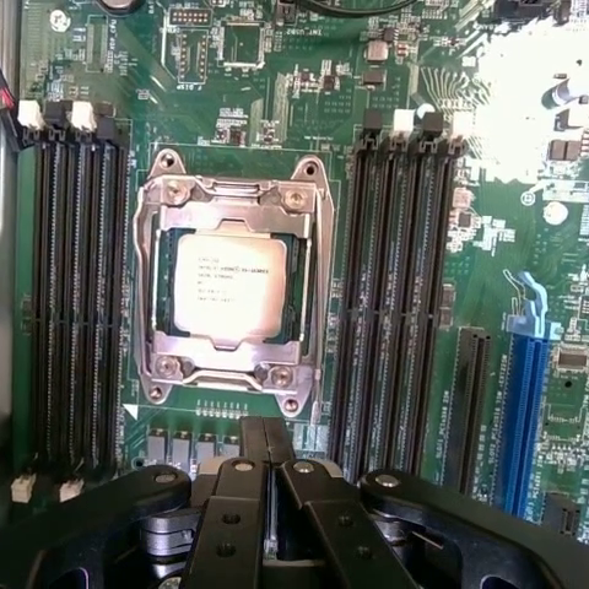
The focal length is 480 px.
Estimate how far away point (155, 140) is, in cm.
19.3
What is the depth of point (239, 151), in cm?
19.0
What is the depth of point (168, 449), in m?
0.20
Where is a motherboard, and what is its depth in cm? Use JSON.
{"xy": [421, 74], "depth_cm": 18.1}
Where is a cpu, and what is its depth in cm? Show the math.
Location: (228, 282)
Edge pixels: (173, 286), (285, 294)
Size in the image = √((285 − 173)² + (294 − 286)²) = 112 px
Real size ≈ 4.4 cm
Depth = focal length × real size ÷ size in the image = 480 × 4.4 ÷ 112 = 18.9 cm
